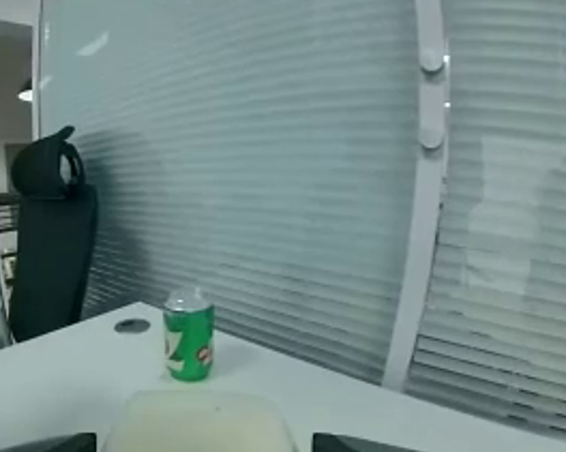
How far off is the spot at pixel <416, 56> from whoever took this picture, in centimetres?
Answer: 41.9 cm or so.
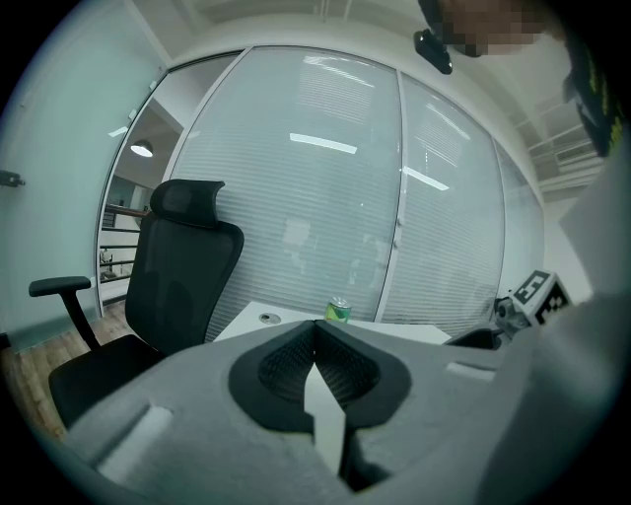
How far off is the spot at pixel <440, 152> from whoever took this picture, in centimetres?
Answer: 60.6 cm or so.
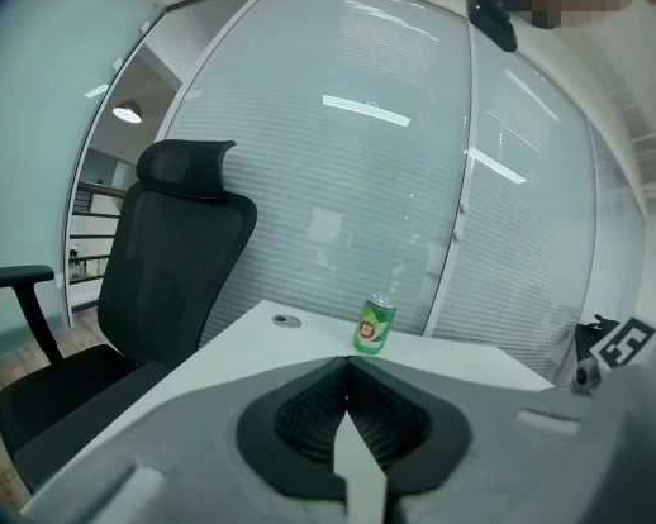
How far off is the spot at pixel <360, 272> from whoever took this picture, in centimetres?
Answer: 56.5 cm or so.
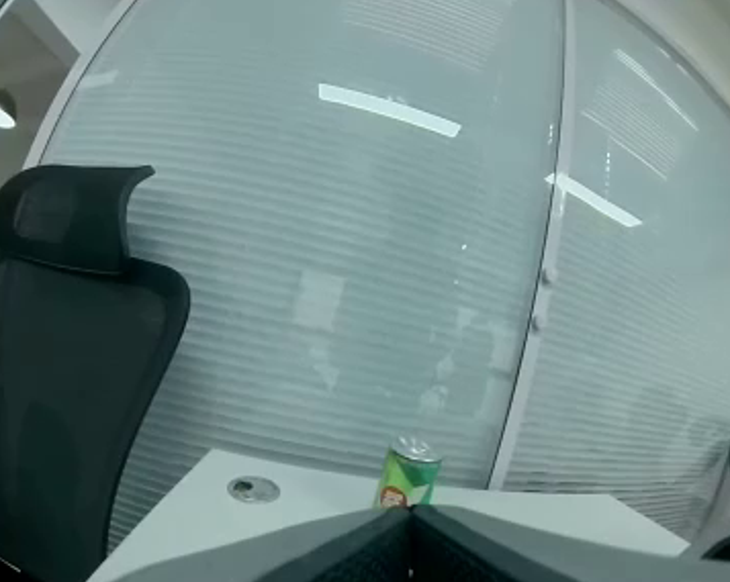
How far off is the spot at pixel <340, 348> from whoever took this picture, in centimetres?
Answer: 52.1 cm or so.
